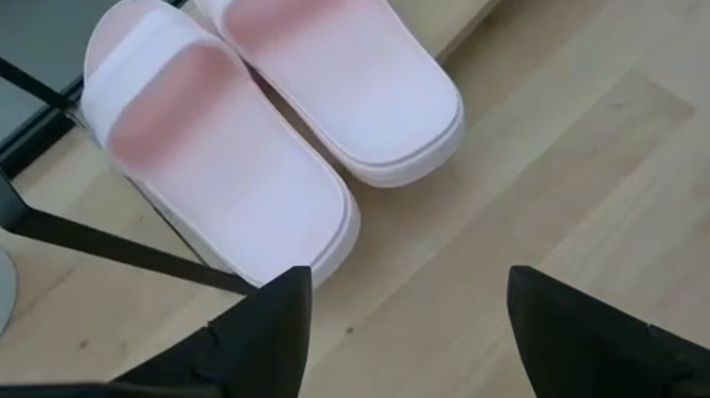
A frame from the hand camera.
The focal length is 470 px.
In this image, the depth of the spot at [594, 282] is roughly 0.272 m.
In this image, the spot at [138, 228] is behind the spot at [316, 349] by roughly 0.068 m.
The range from the camera to the spot at [397, 307] is 0.297 m.
